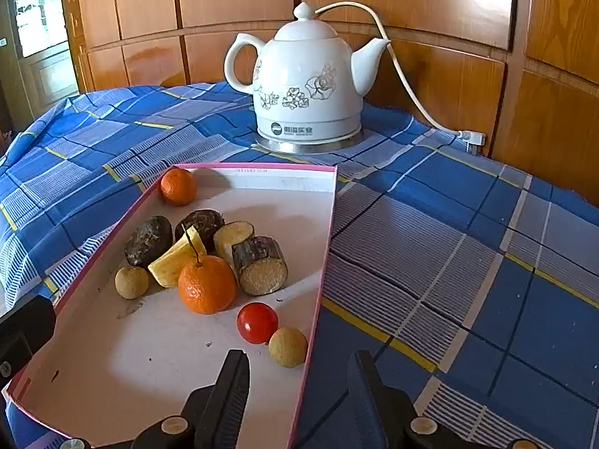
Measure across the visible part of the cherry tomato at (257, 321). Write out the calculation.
True span ≈ 2.6 cm
Edges: (244, 339), (269, 306)
Apparent span = √((269 − 244)² + (339 − 306)²) = 41 px
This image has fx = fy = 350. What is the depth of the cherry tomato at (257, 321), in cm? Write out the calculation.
Distance = focal length × true span ÷ apparent span = 350 × 2.6 ÷ 41 = 22.2 cm
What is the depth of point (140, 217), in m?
0.317
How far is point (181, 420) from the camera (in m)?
0.078
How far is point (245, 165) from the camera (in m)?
0.357
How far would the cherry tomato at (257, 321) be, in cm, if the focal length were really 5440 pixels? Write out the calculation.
Distance = focal length × true span ÷ apparent span = 5440 × 2.6 ÷ 41 = 345.0 cm
